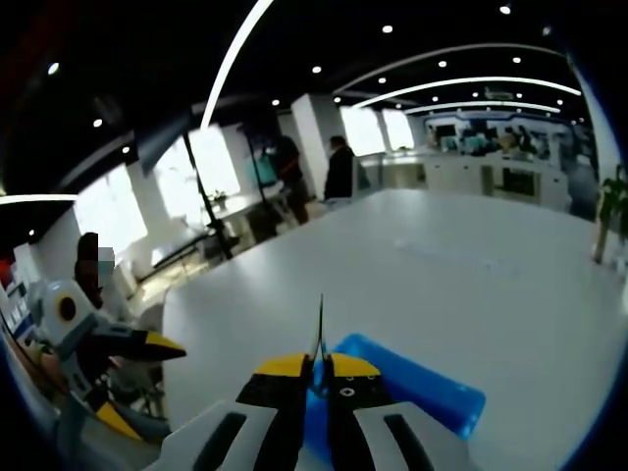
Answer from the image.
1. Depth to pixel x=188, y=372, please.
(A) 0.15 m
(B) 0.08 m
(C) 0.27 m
C
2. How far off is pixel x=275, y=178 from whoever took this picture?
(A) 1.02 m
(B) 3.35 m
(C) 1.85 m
C
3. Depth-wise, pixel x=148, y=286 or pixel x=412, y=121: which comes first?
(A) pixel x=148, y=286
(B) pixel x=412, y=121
A
